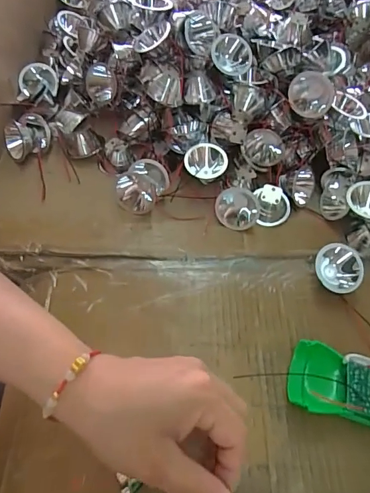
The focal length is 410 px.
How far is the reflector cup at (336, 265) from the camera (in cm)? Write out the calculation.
Opposite edges: (339, 243), (339, 294)
Actual size ~ 4.7 cm
Size in the image = 294 - 243 = 51 px
Distance from the camera = focal length * actual size / size in the image = 410 * 4.7 / 51 = 37.8 cm
